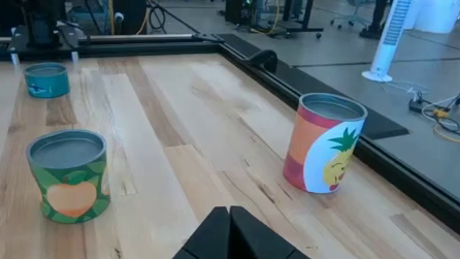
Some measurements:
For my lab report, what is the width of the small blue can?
6.0 centimeters
